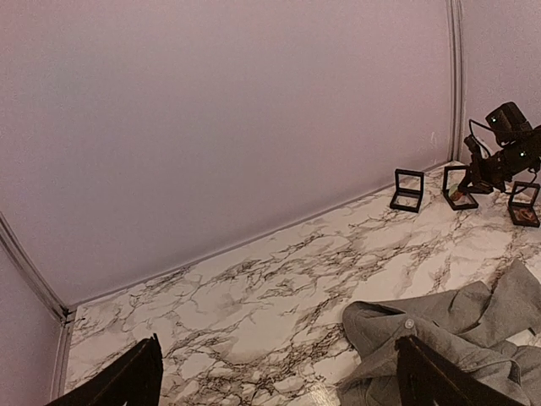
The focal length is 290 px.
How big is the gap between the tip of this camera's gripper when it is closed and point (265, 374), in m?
0.313

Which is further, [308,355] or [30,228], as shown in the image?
[30,228]

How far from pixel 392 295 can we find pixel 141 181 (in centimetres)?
49.3

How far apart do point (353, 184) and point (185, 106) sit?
43.5cm

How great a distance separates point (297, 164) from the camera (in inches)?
24.08

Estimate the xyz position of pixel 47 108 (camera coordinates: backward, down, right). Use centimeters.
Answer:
(-37.6, -17.9, -40.9)

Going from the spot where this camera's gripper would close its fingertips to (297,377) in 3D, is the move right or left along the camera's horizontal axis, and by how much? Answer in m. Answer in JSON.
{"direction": "right", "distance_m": 0.029}

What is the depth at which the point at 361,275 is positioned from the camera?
476 millimetres

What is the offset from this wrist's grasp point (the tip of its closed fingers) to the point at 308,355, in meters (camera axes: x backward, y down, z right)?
(-0.272, 0.154, 0.044)

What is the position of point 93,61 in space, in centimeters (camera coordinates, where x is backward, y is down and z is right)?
(-37.8, -25.4, -31.6)

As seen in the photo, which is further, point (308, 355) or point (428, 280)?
point (428, 280)

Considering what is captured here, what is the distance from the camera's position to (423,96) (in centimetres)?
66.0

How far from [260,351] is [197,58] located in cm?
49.5

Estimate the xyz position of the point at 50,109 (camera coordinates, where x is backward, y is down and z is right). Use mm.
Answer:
(-379, -177, -404)

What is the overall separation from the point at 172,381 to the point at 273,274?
262 millimetres

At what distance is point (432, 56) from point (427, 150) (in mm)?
275

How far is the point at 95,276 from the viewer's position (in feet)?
1.770

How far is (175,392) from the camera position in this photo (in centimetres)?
33.8

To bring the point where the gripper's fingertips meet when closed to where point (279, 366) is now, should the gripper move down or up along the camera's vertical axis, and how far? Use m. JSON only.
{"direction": "down", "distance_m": 0.167}

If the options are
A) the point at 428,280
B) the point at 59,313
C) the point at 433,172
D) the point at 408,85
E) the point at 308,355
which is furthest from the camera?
the point at 433,172

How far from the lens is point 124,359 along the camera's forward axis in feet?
0.241

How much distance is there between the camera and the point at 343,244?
556 millimetres

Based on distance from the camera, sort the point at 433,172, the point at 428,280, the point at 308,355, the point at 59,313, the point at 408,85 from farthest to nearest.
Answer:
the point at 433,172
the point at 408,85
the point at 59,313
the point at 428,280
the point at 308,355

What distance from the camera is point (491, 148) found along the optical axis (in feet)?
2.147

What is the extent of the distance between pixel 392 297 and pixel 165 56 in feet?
1.833

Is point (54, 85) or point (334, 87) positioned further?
point (334, 87)

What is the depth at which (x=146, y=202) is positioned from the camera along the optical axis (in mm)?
524
